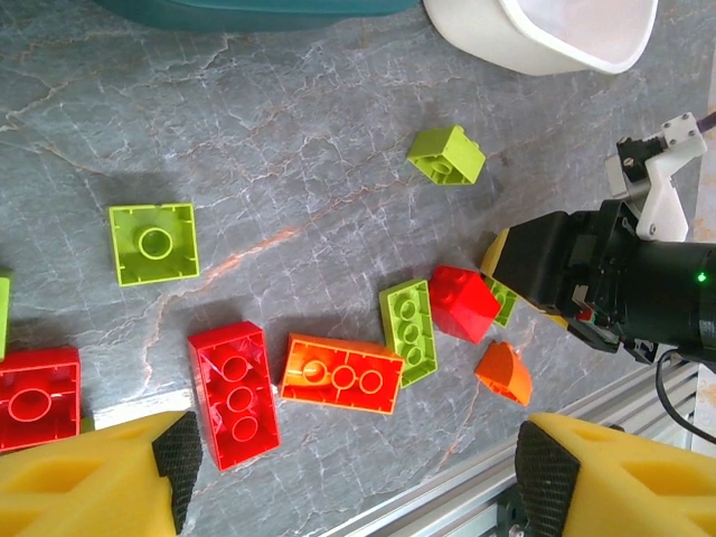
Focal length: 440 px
A gripper closing on the red brick located at [234, 392] needs an opening of about 3.5cm.
At its longest, the red brick located at [234, 392] measures roughly 6.7cm.
Measured end to end, the orange brick located at [341, 375] is approximately 6.5cm.
In camera coordinates, the orange brick located at [341, 375] has a depth of 23.8cm.
